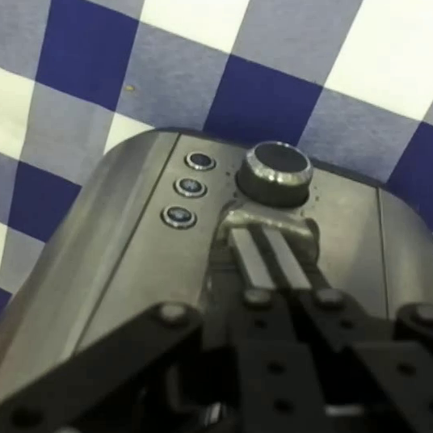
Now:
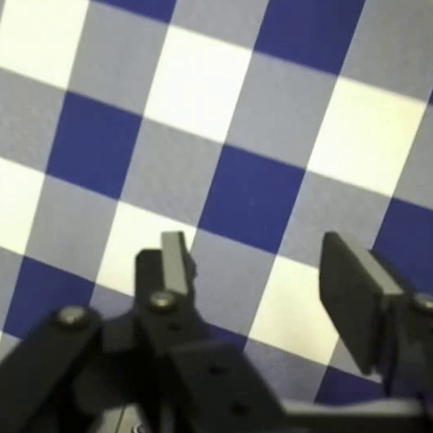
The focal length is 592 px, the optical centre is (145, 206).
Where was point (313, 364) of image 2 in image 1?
[398, 120]
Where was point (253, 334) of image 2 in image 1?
[328, 83]
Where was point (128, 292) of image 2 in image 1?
[179, 31]
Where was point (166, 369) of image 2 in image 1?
on the gripper
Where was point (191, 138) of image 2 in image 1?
out of view
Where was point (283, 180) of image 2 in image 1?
out of view
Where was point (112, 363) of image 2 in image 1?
on the gripper
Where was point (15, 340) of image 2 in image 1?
[50, 91]
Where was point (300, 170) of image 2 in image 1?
out of view
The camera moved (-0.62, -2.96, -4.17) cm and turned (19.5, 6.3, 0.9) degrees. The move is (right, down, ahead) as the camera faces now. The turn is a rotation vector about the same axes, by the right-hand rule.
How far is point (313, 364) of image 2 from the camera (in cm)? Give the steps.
In image 1: (398, 120)
Lens distortion: small
With the camera's turn undone = (398, 120) rotated by (-19.5, -6.3, -0.9) degrees = (326, 320)
Parallax in y = 320 - 364 = -44 px
Pixels from centre = 320 - 206 = 114 px
Depth = (focal length × move down - pixels from centre × move ahead) / parallax = (592 × (-2.96) - 114 × (-4.17)) / (-44) = (-1752.32 - (-475.38)) / (-44) = -1276.94 / (-44) = 29.0 cm
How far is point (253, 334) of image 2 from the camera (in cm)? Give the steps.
In image 1: (328, 83)
Lens distortion: small
With the camera's turn undone = (328, 83) rotated by (-19.5, -6.3, -0.9) degrees = (256, 285)
Parallax in y = 285 - 334 = -49 px
Pixels from centre = 285 - 206 = 79 px
Depth = (focal length × move down - pixels from centre × move ahead) / parallax = (592 × (-2.96) - 79 × (-4.17)) / (-49) = (-1752.32 - (-329.43)) / (-49) = -1422.89 / (-49) = 29.0 cm
